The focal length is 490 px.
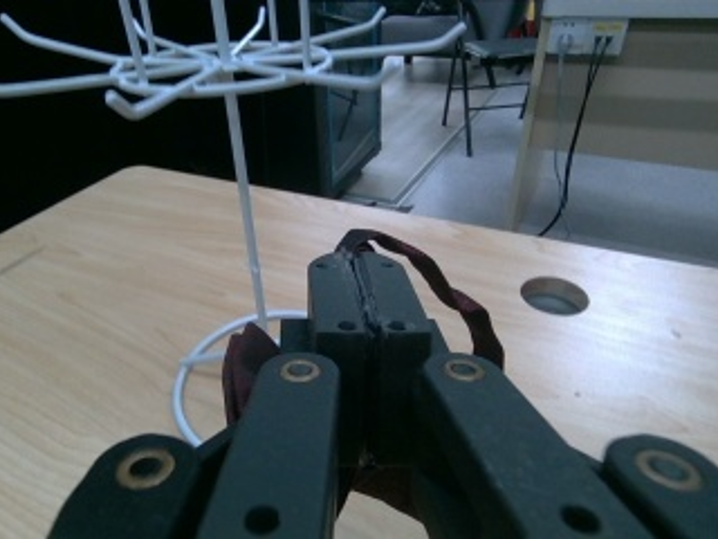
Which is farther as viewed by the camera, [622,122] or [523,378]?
[622,122]

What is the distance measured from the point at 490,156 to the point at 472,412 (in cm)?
235.8

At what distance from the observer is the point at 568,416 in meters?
0.30

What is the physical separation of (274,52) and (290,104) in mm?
1331

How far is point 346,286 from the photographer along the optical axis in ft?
0.32

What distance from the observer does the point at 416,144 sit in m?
2.43

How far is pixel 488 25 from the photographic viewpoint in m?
2.83

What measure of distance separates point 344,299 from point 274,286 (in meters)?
0.33

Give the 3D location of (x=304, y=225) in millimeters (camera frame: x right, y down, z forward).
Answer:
(-57, -45, 497)

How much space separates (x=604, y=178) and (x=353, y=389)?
7.352 ft

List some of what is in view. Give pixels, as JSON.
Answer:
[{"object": "dark red band", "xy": [445, 295]}]

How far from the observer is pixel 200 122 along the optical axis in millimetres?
1328

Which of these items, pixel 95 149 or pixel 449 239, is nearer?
pixel 449 239

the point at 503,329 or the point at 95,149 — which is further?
the point at 95,149

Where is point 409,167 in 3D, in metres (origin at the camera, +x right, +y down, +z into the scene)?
(0.221, -0.459, 2.226)

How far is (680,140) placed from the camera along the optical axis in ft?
4.35

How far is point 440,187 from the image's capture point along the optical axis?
204.8 centimetres

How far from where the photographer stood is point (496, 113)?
9.006 ft
